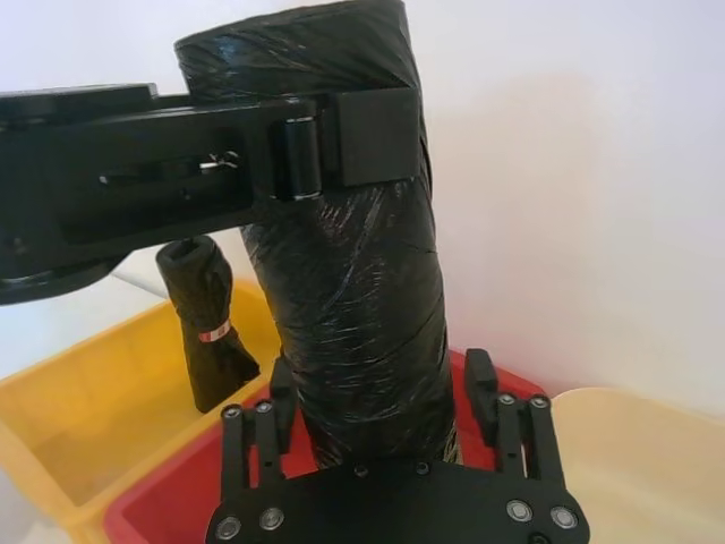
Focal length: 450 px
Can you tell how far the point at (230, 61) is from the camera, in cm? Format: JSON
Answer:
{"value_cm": 8.5}
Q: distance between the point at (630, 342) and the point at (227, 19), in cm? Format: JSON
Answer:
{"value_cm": 39.8}
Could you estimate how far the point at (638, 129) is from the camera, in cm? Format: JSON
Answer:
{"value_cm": 24.9}
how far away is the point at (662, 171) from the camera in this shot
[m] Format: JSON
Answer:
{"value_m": 0.251}
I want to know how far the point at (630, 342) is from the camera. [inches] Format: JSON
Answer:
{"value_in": 11.8}
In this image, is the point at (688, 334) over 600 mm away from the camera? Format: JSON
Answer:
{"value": false}
